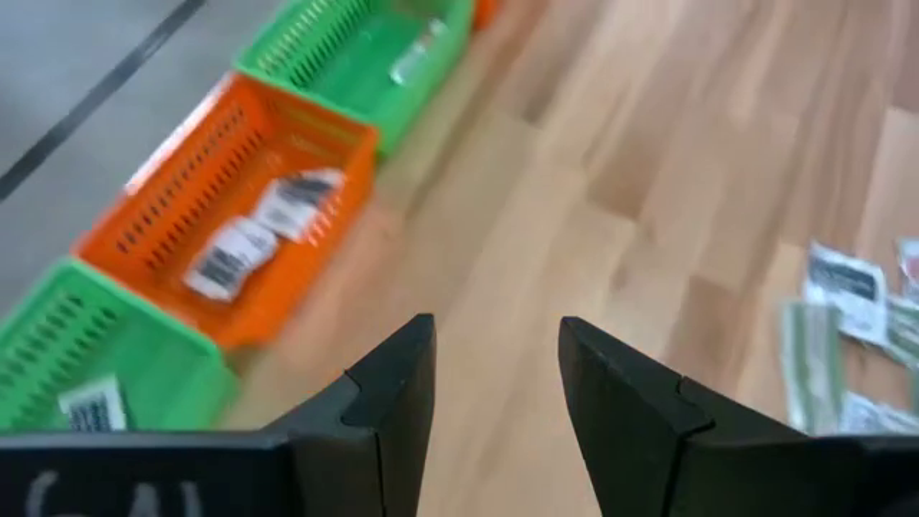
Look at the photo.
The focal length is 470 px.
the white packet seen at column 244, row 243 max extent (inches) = 2.3
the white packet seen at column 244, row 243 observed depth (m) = 0.304
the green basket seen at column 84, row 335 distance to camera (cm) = 27.0
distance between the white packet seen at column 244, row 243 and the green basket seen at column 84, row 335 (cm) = 10.2
